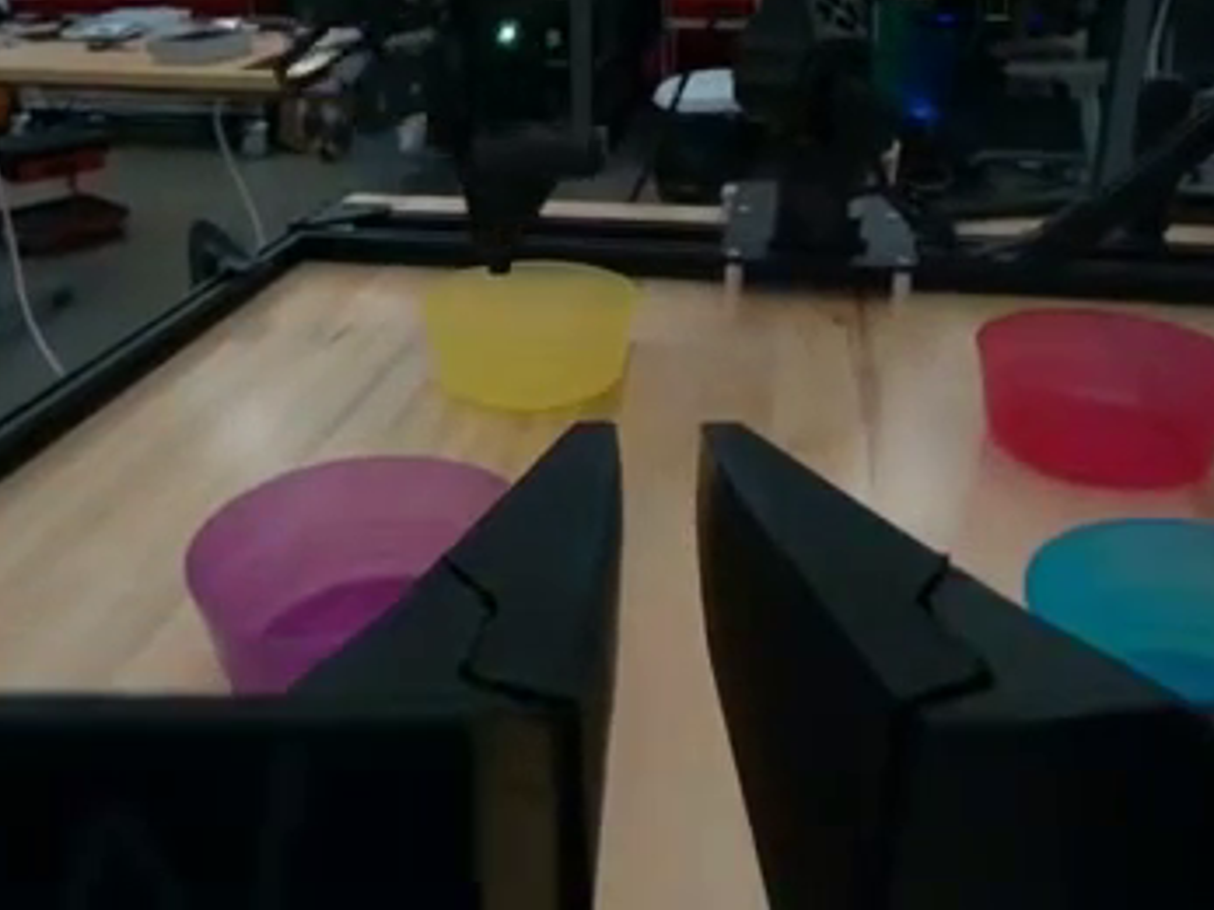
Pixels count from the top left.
Q1. I'd like to know the width of the yellow bowl. Tell me briefly.
A1. The span of the yellow bowl from edge to edge is 0.106 m.

Q2. Depth to the yellow bowl, please. Tell me briefly.
A2. In this image, the depth of the yellow bowl is roughly 0.593 m.

